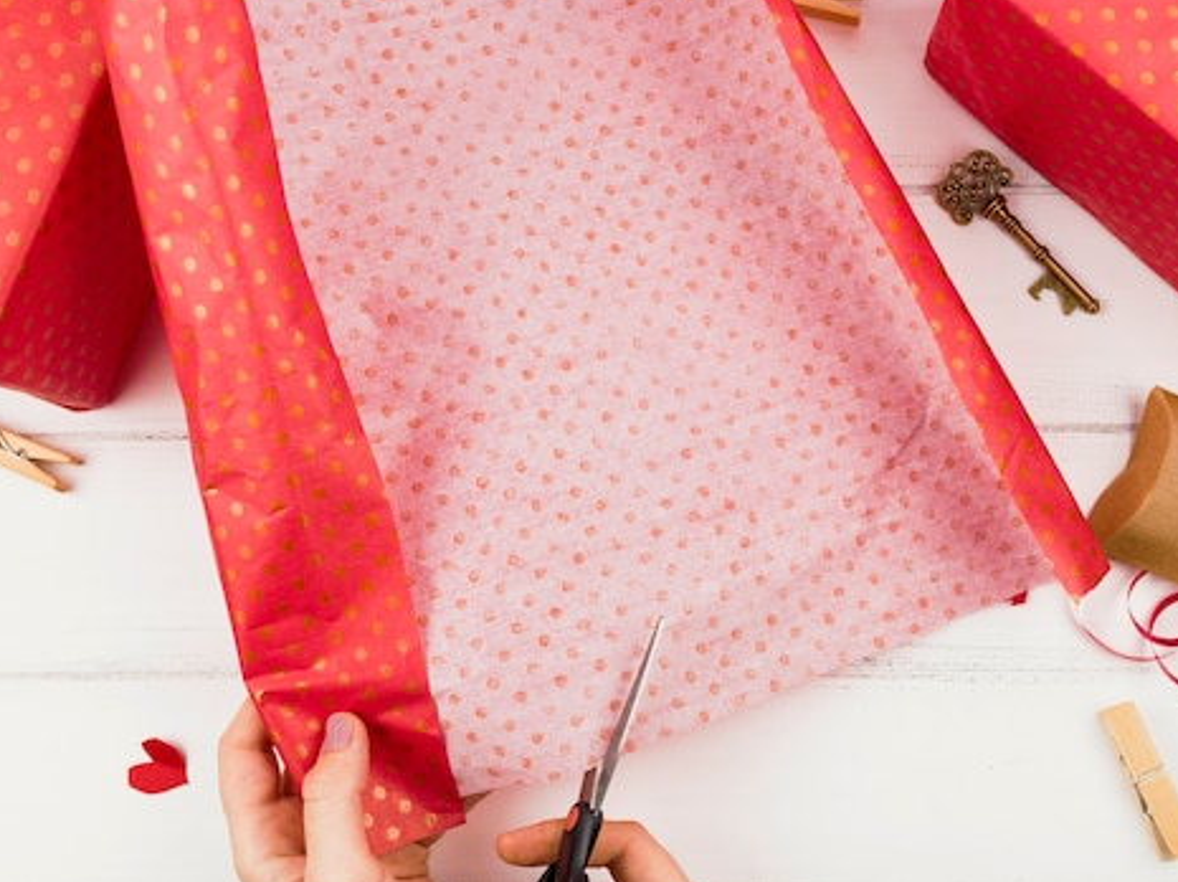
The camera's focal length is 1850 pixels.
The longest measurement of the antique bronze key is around 3.5 inches.
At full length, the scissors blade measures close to 3.2 inches.
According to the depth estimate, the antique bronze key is 32.9 inches from the camera.
